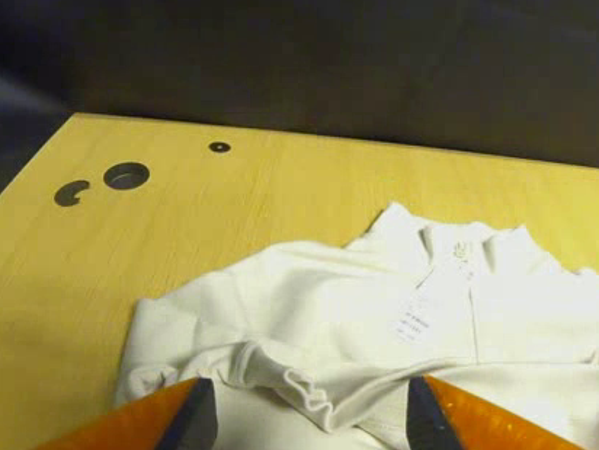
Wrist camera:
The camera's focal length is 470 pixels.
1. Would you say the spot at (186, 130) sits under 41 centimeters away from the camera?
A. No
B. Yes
A
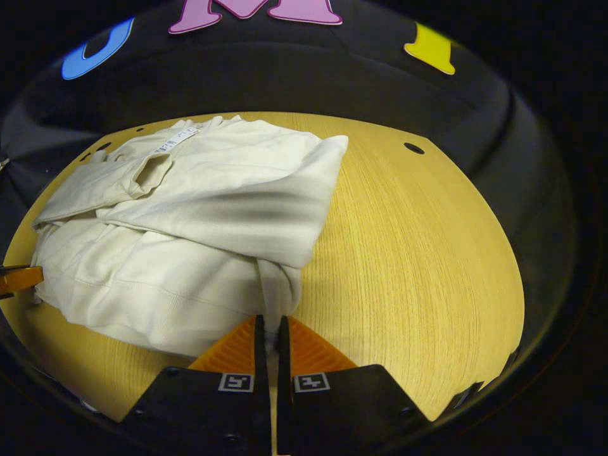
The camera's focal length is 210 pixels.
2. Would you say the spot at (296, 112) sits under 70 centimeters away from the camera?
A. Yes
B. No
A
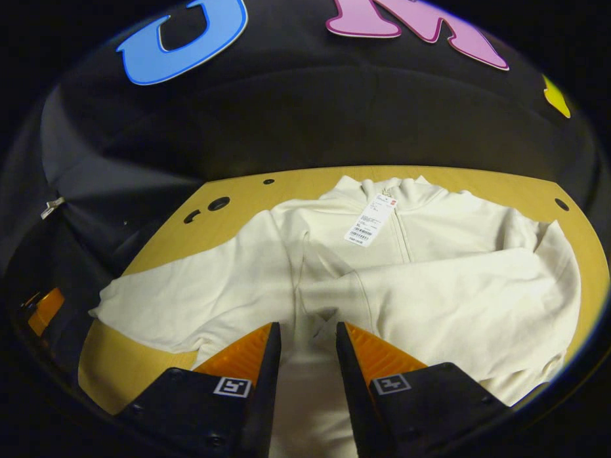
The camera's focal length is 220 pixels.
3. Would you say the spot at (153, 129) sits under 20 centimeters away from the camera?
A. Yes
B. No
B
